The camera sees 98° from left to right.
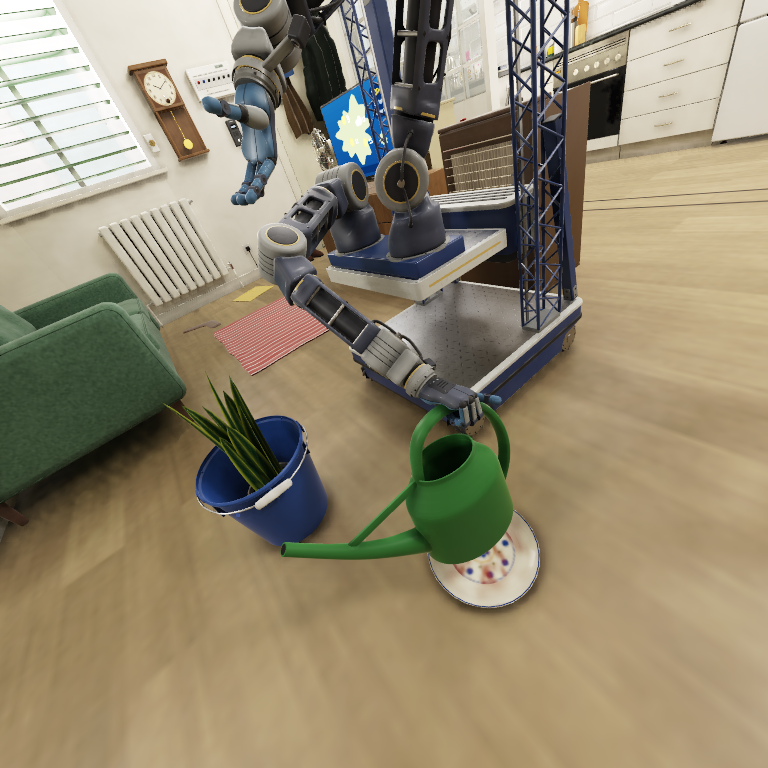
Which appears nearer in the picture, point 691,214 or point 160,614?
point 160,614

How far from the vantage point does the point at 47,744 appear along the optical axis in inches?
27.23

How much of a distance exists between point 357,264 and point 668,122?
337.9 cm

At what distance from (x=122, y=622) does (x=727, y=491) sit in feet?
4.815

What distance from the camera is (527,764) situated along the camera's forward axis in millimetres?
491

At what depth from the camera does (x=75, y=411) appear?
4.062ft

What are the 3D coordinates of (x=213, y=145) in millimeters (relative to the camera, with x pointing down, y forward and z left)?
(-2089, 2887, 1493)

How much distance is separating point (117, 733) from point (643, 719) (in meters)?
0.970

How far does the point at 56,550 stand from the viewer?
3.745ft

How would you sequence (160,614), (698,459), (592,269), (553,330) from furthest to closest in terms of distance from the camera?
(592,269)
(553,330)
(160,614)
(698,459)

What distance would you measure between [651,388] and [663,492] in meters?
0.355

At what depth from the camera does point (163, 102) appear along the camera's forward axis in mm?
2551

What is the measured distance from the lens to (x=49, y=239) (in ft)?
8.206

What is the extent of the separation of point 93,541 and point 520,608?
1349 mm

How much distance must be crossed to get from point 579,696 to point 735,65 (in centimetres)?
375.4

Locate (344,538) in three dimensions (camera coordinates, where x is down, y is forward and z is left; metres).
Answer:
(0.404, 0.863, 0.103)

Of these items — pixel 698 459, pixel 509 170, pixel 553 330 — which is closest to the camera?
pixel 698 459

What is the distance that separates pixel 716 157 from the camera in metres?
2.318

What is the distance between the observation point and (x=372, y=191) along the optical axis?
6.302 ft

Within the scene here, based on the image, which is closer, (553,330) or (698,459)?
(698,459)

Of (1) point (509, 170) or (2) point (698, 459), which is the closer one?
(2) point (698, 459)

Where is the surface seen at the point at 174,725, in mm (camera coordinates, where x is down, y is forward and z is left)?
(677, 654, 415)

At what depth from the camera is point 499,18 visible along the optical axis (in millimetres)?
3569
